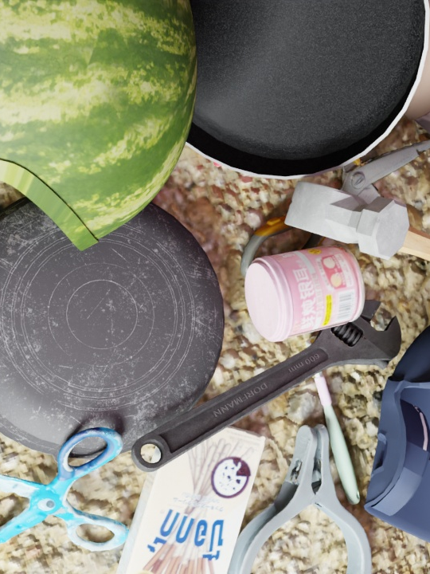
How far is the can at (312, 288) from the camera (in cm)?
58.2
